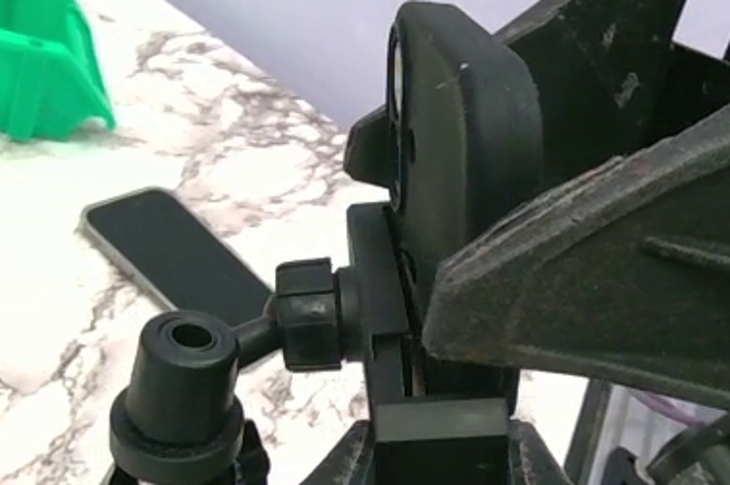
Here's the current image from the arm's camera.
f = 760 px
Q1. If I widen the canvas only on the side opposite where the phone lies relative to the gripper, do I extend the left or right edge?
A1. right

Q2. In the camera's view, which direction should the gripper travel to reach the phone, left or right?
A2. left

